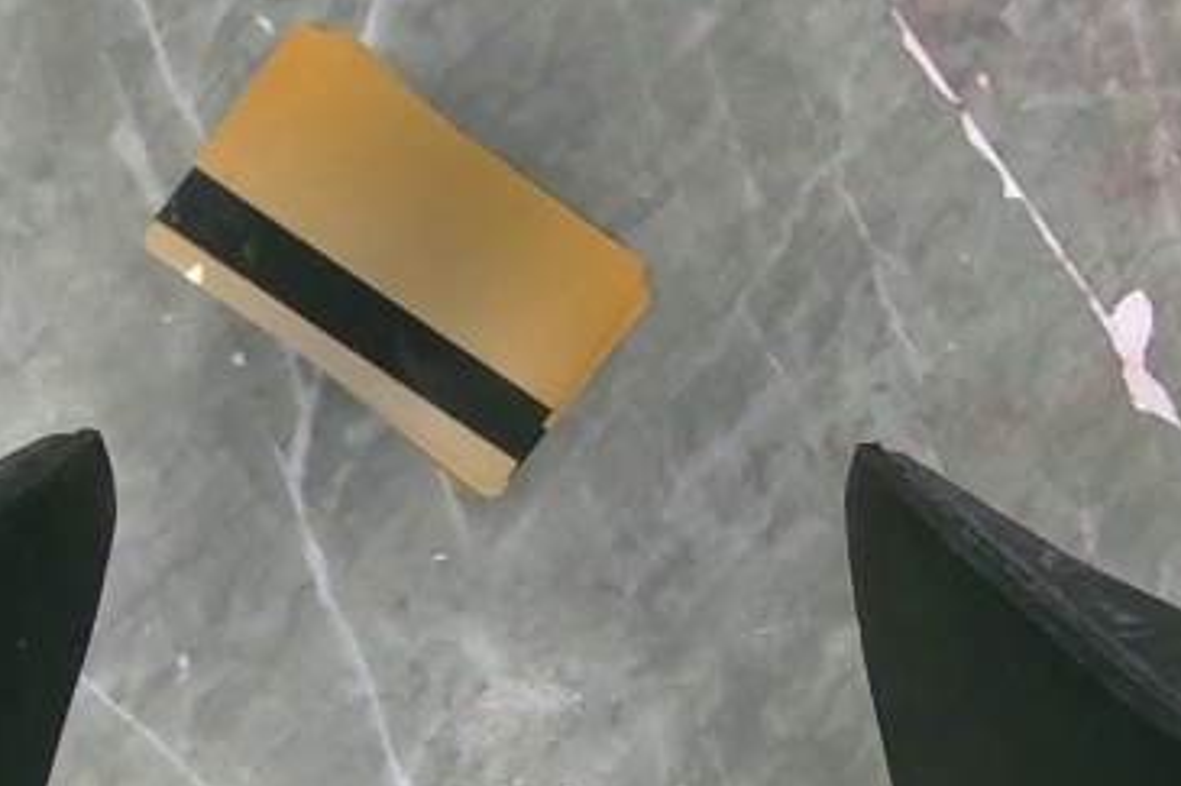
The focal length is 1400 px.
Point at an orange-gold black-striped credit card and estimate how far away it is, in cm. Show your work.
Location: (347, 218)
Endpoints: (220, 123), (579, 388)
Apparent span = √((579 − 220)² + (388 − 123)²) = 446 px
Actual span ≈ 8.8 cm
Depth = focal length × actual span ÷ apparent span = 1400 × 8.8 ÷ 446 = 27.6 cm
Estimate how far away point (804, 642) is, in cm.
30.3
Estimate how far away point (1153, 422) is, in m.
0.316
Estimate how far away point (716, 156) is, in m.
0.297
